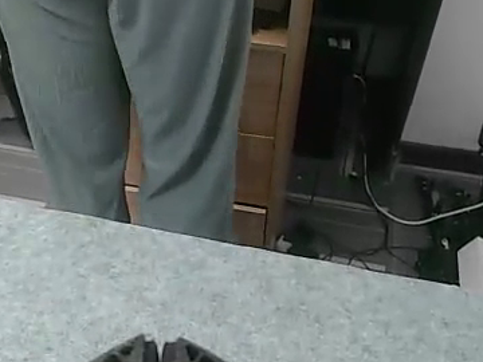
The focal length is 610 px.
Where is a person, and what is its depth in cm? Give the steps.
Location: (124, 69)
Opposite edges: (18, 87), (243, 87)
Apparent size = 243 − 18 = 225 px
Real size ≈ 33.0 cm
Distance = focal length × real size ÷ apparent size = 610 × 33.0 ÷ 225 = 89.5 cm
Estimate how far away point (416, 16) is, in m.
1.341
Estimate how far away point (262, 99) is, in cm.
116.8
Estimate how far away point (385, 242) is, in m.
1.463
